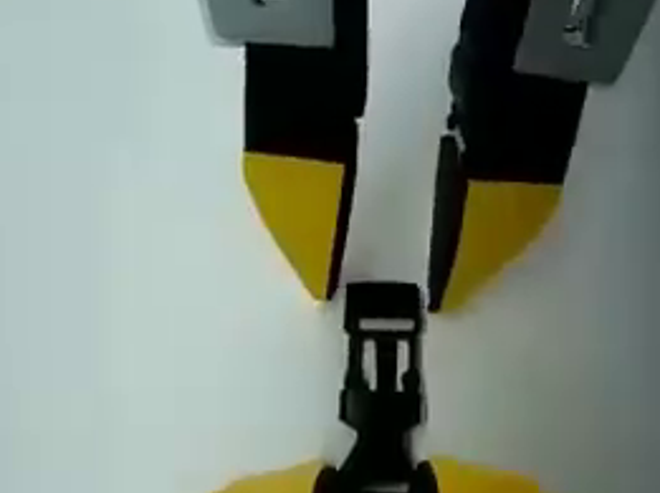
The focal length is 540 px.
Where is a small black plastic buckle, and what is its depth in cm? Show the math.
Position in the image: (383, 403)
Opposite edges: (342, 394), (423, 394)
Span in the image = 423 − 342 = 81 px
Real span ≈ 2.0 cm
Distance = focal length × real span / span in the image = 540 × 2.0 / 81 = 13.3 cm
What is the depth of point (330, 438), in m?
0.125
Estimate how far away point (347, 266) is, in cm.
14.5
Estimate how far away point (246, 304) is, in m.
0.140
